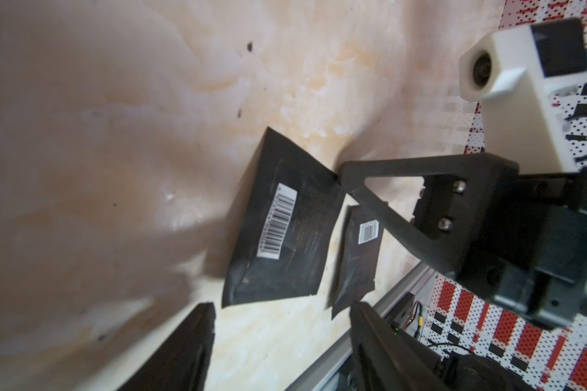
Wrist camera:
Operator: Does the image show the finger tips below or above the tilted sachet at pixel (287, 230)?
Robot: Below.
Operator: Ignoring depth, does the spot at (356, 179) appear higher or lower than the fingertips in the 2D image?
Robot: Higher.
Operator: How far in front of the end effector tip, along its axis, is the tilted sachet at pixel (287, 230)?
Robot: 0.044m.
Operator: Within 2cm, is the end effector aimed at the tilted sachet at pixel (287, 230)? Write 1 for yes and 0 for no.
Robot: 1
